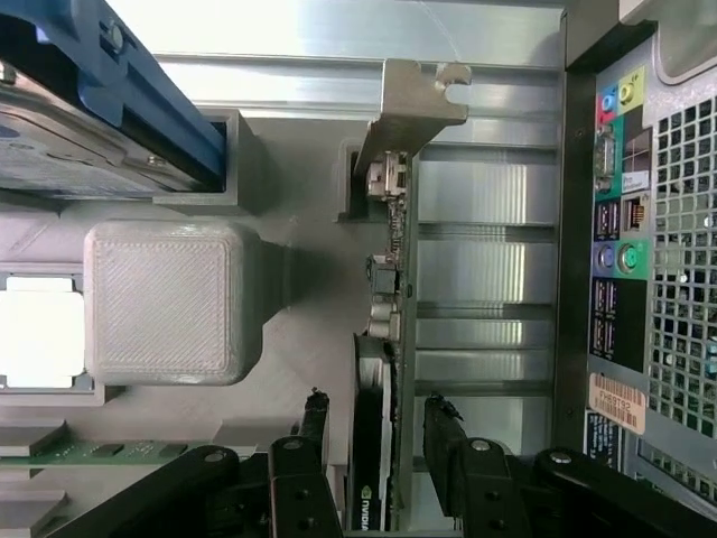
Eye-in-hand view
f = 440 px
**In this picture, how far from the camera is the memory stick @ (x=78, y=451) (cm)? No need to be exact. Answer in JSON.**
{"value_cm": 20}

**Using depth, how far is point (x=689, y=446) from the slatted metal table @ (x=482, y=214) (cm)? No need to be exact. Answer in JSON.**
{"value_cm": 13}

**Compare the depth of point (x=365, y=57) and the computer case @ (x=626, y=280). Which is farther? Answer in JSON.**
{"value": "point (x=365, y=57)"}

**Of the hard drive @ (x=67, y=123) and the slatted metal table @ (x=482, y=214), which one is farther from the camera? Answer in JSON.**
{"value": "slatted metal table"}

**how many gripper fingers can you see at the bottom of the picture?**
there are two gripper fingers.

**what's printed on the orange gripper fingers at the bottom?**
the gripper fingers are black, not orange.

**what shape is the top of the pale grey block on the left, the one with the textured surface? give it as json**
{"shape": "rounded square"}

